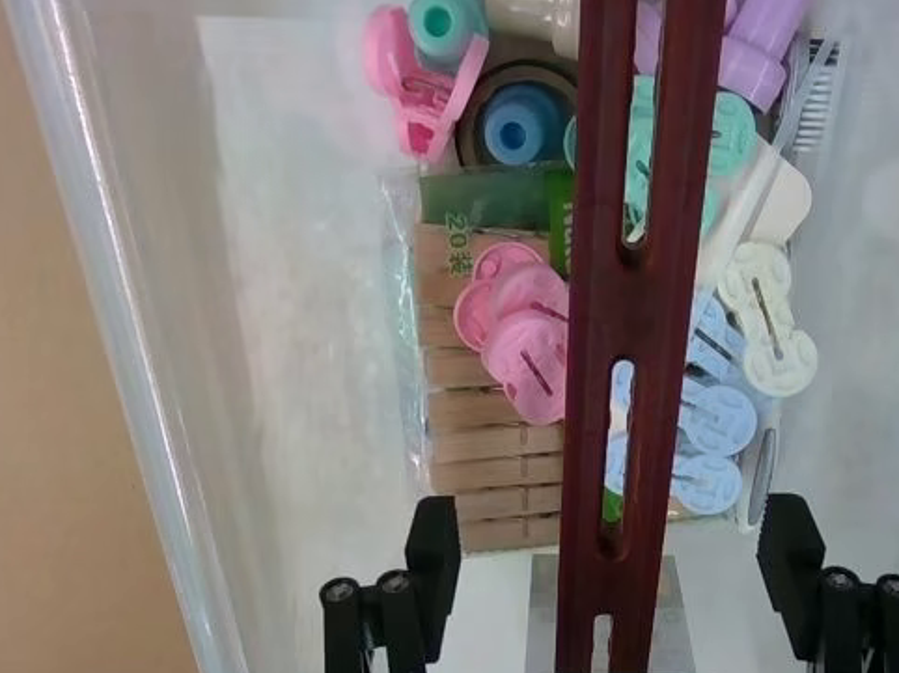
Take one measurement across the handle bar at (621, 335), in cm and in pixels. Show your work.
Physical span: about 2.1 cm
Edges: (569, 333), (686, 338)
Apparent span = sqrt((686 - 569)^2 + (338 - 333)^2) = 117 px
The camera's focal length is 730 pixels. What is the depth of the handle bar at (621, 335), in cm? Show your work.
Depth = focal length * physical span / apparent span = 730 * 2.1 / 117 = 13.1 cm
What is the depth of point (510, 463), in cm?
29.5
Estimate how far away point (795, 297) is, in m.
0.282
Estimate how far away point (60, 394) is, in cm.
36.7
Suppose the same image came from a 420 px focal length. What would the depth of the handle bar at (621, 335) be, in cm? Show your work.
Depth = focal length * physical span / apparent span = 420 * 2.1 / 117 = 7.5 cm
